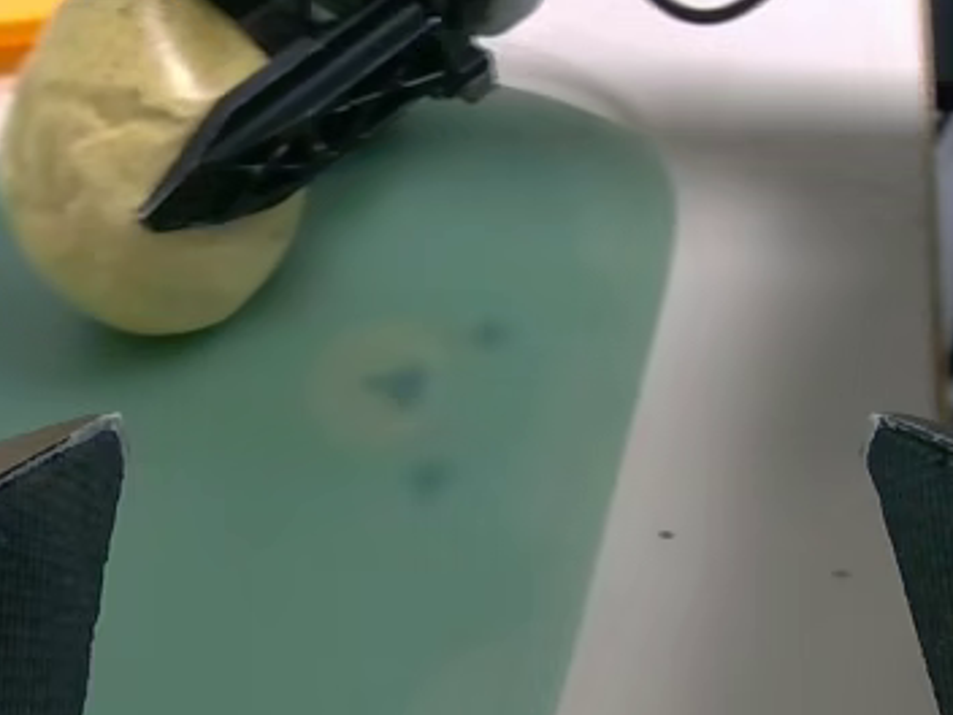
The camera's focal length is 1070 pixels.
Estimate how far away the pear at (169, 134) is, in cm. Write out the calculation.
Real size ≈ 7.3 cm
Edges: (52, 286), (246, 36)
Size in pixels = sqrt((246 - 52)^2 + (286 - 36)^2) = 316 px
Depth = focal length * real size / size in pixels = 1070 * 7.3 / 316 = 24.7 cm
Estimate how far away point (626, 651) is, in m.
0.21
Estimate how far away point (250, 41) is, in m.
0.25
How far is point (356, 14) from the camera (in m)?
0.24
